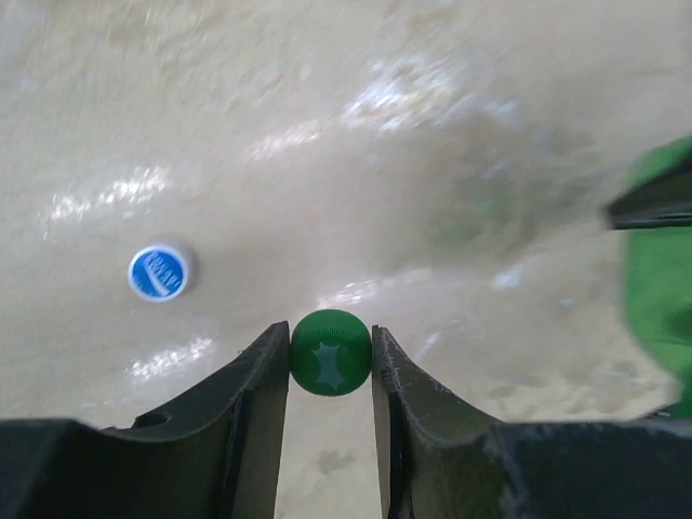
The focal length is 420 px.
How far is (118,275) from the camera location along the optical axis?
8.68 inches

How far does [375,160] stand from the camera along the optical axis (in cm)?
24.0

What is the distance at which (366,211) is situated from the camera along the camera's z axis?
0.243m

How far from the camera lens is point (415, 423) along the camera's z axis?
6.5 centimetres

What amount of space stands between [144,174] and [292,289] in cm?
9.8

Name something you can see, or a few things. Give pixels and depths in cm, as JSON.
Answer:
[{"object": "green bottle cap", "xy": [332, 350], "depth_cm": 14.2}]

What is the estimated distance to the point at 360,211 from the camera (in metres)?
0.243

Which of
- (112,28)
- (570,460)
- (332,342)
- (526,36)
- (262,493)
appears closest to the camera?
(570,460)

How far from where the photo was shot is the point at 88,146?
209 millimetres

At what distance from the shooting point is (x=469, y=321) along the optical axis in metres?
0.267

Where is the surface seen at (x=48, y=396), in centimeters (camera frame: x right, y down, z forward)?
(-16.2, 7.1, 22.1)

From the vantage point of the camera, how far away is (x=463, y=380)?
0.891ft

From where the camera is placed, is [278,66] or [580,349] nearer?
[278,66]

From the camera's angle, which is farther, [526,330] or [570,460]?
[526,330]

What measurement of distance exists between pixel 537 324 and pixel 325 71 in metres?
0.205

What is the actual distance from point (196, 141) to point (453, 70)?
150mm

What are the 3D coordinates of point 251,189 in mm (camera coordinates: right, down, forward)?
(-55, -40, 229)

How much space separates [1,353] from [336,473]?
0.196 metres
